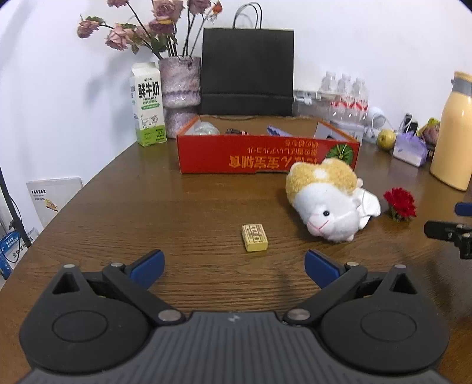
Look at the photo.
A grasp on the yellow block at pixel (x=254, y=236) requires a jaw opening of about 0.023 m.
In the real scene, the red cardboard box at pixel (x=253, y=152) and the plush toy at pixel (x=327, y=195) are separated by 0.171 m, point to point.
